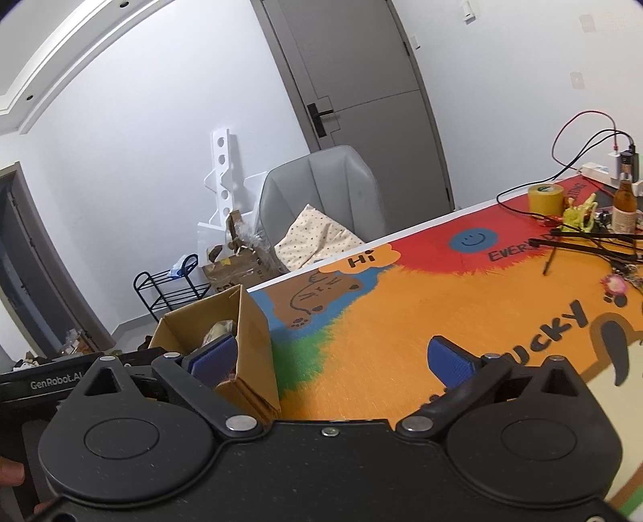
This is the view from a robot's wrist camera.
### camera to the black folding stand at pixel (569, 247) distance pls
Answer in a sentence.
The camera sees the black folding stand at pixel (569, 247) at a depth of 14.6 inches.

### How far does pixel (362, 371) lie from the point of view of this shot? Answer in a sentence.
The camera is separated from pixel (362, 371) by 13.9 inches.

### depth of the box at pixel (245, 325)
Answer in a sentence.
The camera is separated from the box at pixel (245, 325) by 14.2 inches.

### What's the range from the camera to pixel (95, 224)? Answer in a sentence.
The depth at pixel (95, 224) is 77.9 inches.

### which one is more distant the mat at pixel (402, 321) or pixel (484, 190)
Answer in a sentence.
As for the mat at pixel (402, 321) and pixel (484, 190), the farther away is pixel (484, 190).

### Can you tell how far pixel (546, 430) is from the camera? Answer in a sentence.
From where the picture was taken, pixel (546, 430) is about 1.8 inches away.

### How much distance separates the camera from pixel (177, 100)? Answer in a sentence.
Pixel (177, 100) sits 65.2 inches from the camera.

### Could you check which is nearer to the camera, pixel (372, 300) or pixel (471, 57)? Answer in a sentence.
Of pixel (471, 57) and pixel (372, 300), the one nearer the lens is pixel (372, 300).

